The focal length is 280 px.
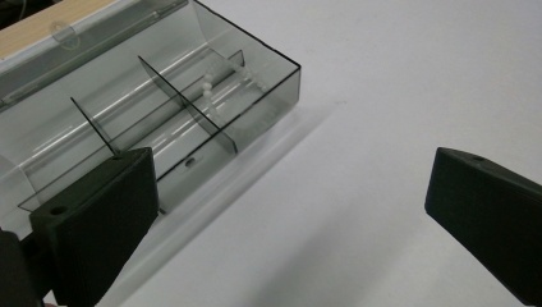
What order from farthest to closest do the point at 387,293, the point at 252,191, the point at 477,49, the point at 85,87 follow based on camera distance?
the point at 477,49, the point at 85,87, the point at 252,191, the point at 387,293

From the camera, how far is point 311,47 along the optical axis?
0.247 meters

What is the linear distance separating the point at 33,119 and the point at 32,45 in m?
0.136

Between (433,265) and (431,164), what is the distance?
6.5 centimetres

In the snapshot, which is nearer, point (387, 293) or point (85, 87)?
point (387, 293)

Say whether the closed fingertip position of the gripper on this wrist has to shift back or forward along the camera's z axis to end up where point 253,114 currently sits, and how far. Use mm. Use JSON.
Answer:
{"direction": "forward", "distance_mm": 59}

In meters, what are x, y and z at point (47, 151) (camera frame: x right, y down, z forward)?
(-0.166, -0.002, 0.205)

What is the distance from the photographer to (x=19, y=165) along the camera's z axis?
198 millimetres

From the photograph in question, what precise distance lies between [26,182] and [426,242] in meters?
0.265

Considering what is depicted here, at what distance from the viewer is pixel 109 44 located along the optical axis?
206mm

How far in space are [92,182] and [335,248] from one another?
13.4 cm

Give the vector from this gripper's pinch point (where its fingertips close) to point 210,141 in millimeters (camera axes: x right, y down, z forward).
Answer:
(-43, -9, 41)

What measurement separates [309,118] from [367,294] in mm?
122

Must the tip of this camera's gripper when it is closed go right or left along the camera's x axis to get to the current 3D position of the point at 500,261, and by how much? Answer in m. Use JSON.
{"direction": "right", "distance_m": 0.047}

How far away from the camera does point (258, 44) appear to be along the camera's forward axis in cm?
19.4

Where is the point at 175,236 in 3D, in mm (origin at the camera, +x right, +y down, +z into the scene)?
(-59, 51, 173)

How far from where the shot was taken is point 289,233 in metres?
0.169

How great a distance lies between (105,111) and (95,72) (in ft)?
0.102

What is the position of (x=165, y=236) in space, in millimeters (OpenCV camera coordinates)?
(-66, 51, 173)

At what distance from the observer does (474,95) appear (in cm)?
21.0

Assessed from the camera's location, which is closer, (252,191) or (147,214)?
(147,214)

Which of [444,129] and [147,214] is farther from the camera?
[444,129]

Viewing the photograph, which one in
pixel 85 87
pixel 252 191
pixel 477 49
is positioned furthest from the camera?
pixel 477 49

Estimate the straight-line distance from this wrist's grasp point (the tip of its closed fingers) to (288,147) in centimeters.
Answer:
8.7

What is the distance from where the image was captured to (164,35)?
22.9 centimetres

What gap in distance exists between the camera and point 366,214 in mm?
171

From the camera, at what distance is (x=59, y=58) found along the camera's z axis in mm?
271
